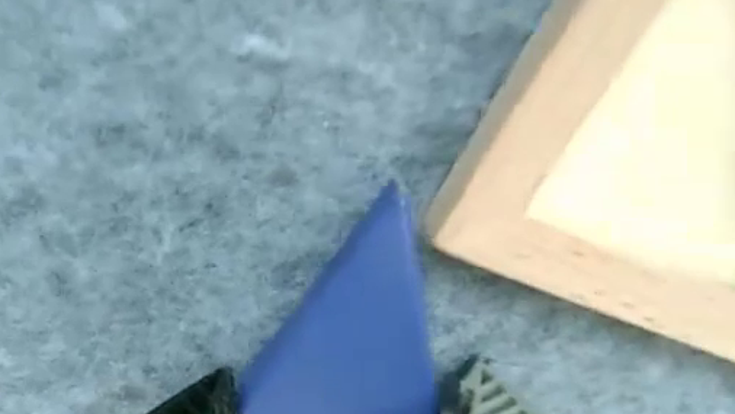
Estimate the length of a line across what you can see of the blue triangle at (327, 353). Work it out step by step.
Actual size ≈ 3.0 cm
Endpoints: (253, 362), (427, 343)
Size in the image = √((427 - 253)² + (362 - 343)²) = 175 px
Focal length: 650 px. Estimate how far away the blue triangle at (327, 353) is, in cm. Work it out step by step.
Depth = focal length · actual size / size in the image = 650 · 3.0 / 175 = 11.1 cm
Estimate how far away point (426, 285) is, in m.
0.108
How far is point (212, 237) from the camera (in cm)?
10.4
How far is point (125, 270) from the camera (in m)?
0.106
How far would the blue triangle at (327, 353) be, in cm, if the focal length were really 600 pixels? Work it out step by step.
Depth = focal length · actual size / size in the image = 600 · 3.0 / 175 = 10.3 cm
